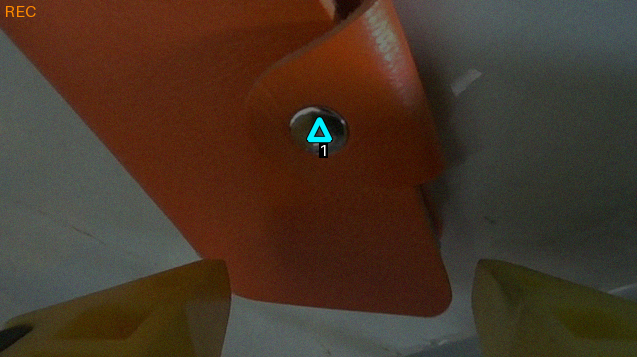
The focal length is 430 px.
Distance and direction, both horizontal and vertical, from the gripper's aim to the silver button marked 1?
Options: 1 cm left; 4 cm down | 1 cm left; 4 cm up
1 cm left; 4 cm up
